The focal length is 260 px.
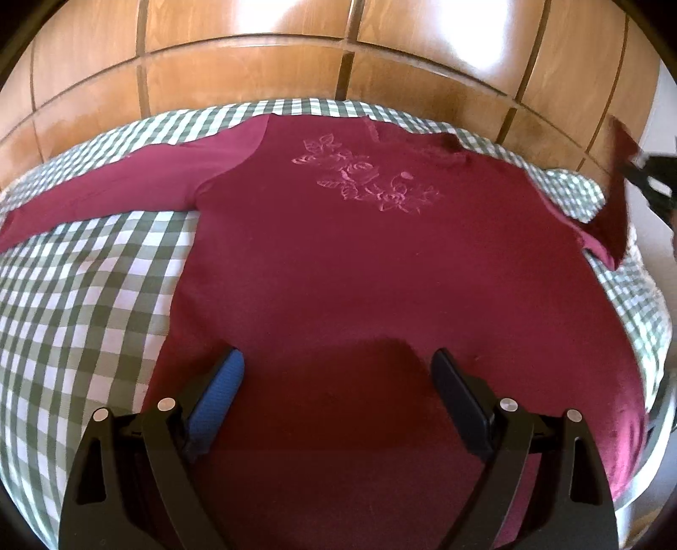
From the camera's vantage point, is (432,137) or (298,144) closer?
(298,144)

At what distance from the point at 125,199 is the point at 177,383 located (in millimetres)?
182

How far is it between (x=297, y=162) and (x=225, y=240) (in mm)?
110

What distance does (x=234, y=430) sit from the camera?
0.295 feet

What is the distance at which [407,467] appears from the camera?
0.284ft

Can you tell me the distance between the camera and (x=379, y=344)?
0.404 feet

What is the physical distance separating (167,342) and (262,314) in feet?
0.165

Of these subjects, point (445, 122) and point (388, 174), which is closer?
point (388, 174)

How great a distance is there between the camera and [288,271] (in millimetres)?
142

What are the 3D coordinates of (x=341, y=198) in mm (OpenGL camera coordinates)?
(3, 66, -189)

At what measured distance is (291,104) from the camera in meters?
0.345

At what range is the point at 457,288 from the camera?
5.99 inches

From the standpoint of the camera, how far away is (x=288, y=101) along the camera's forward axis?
0.356 m

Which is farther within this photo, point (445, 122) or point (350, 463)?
point (445, 122)

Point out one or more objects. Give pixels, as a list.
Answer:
- raised sleeve [614,203]
- green-and-white checked cloth [85,296]

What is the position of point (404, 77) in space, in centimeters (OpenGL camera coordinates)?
(12.5, 38.9, -36.4)

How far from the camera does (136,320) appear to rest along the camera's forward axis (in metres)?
0.111

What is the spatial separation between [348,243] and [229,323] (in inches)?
3.33
